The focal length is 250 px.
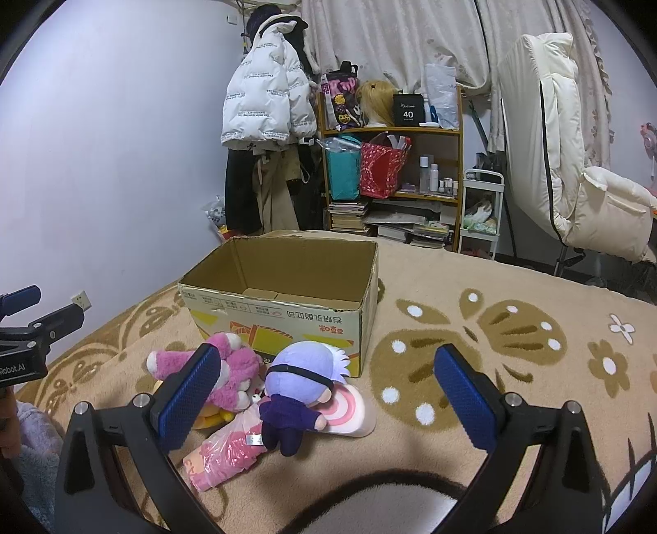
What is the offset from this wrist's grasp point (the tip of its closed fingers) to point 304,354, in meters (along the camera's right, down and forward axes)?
(-0.020, 0.033, 0.078)

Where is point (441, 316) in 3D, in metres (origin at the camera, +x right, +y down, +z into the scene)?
(0.178, 0.069, 0.366)

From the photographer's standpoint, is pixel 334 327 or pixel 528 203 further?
pixel 528 203

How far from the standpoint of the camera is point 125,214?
0.913m

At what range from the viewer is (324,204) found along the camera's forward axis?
137.3 centimetres

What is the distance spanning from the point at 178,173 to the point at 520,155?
160.3 centimetres

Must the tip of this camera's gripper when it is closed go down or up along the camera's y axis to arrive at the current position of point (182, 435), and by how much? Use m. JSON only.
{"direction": "down", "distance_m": 0.019}

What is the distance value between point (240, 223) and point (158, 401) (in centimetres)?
130.9

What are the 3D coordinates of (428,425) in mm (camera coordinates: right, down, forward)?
(107, 161, 218)

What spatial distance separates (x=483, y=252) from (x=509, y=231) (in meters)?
0.224

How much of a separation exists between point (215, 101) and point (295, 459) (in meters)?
1.640

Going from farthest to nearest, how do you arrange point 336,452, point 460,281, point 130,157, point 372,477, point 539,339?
point 130,157 → point 460,281 → point 539,339 → point 336,452 → point 372,477

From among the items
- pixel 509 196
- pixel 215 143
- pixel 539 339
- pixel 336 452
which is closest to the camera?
pixel 336 452

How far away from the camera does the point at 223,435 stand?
0.191 m

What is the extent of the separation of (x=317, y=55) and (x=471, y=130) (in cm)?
96.1

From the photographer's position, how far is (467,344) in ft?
1.005

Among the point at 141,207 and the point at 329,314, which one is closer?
the point at 329,314

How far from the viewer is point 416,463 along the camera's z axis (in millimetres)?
182

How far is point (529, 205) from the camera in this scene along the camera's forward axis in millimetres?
717

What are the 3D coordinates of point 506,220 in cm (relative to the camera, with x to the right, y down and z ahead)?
(99.3, -28.7, 113.1)

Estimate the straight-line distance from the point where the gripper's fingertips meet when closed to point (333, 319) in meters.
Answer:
0.114

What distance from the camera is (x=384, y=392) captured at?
264 mm

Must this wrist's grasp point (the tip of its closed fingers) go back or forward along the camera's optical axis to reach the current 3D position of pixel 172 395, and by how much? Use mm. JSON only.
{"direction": "back", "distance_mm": 65}

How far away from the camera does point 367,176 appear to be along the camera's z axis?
1106 mm

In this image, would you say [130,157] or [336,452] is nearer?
[336,452]

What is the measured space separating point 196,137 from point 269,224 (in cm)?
66.9

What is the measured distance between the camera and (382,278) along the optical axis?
0.480m
